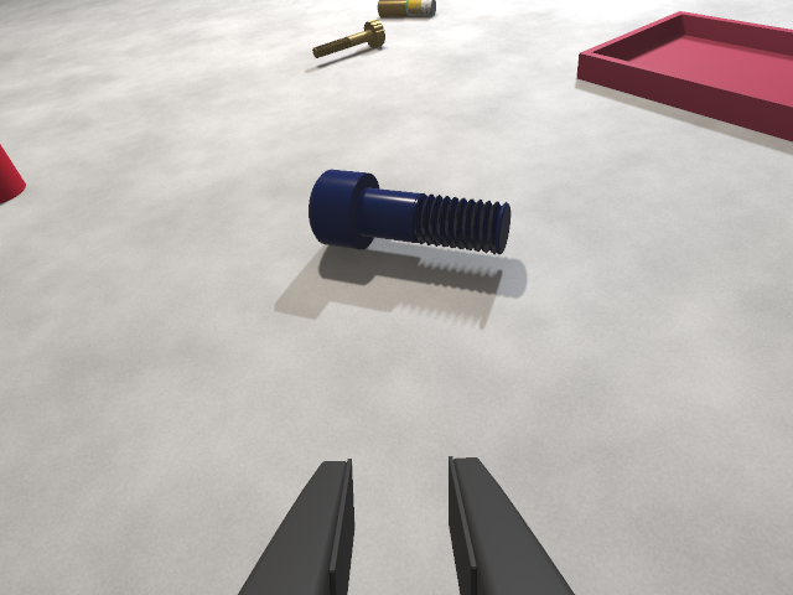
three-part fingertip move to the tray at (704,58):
right 19 centimeters, then up 13 centimeters, then forward 26 centimeters
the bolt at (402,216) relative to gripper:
right 0 centimeters, then up 5 centimeters, then forward 11 centimeters
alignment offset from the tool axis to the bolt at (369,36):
left 2 centimeters, then up 17 centimeters
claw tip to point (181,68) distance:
44 centimeters
